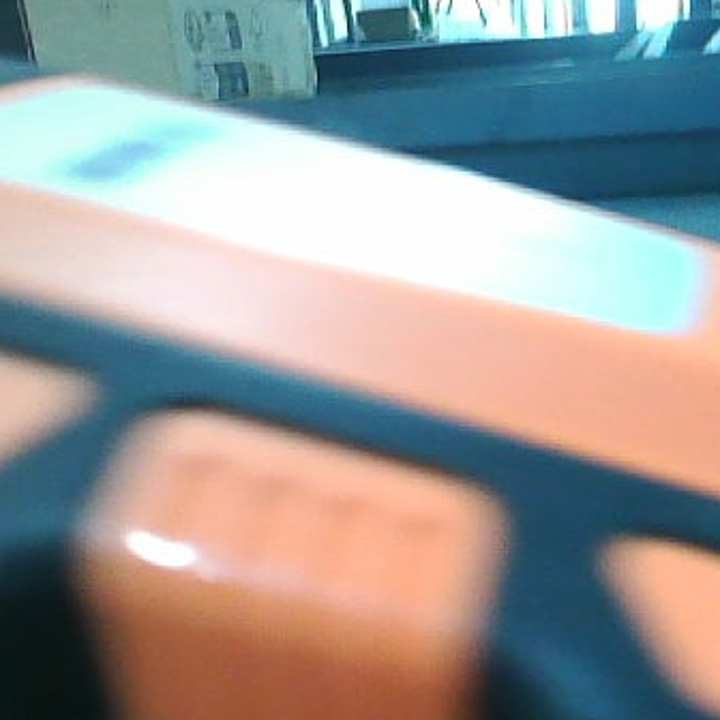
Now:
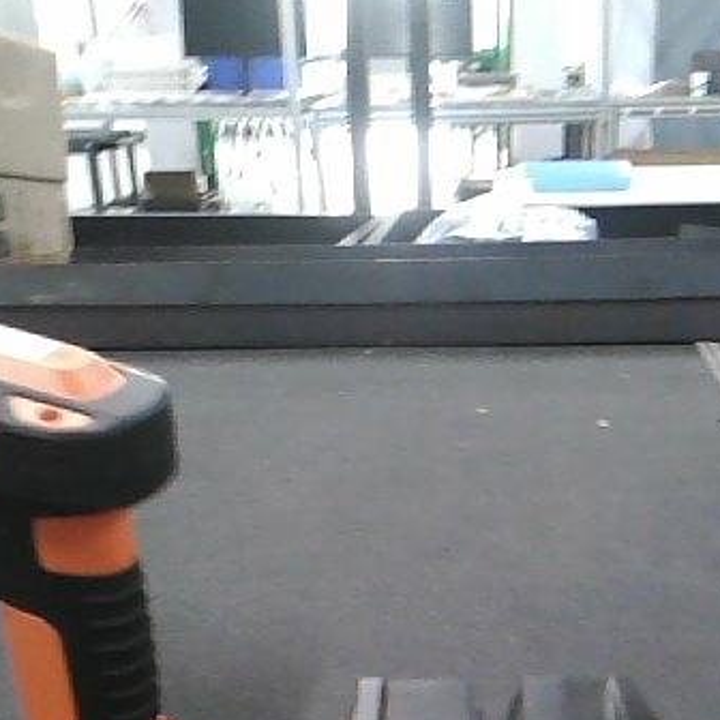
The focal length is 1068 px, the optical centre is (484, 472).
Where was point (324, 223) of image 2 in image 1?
[586, 41]
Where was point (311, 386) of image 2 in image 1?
hidden
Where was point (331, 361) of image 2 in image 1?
[681, 216]
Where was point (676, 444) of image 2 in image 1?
out of view
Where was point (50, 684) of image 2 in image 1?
out of view
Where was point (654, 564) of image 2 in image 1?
out of view
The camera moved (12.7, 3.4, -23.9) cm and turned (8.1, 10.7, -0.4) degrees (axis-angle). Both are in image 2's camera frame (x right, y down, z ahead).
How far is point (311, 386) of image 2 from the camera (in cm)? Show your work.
In image 1: hidden, so can't triangulate
Depth ≈ 84.9 cm
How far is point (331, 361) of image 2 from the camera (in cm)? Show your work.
In image 1: (681, 216)
Lens distortion: small
Without the rotation = (681, 216) rotated by (-8.1, -10.7, 0.4) degrees = (478, 375)
Disparity in x = 478 - 331 = 147 px
Pixels from centre = 478 - 484 = -6 px
Depth = (focal length * move right - pixels from centre * move ahead) / disparity = (1068 * 12.7 - (-6) * (-23.9)) / 147 = (13563.6 - 143.4) / 147 = 13420.2 / 147 = 91.3 cm
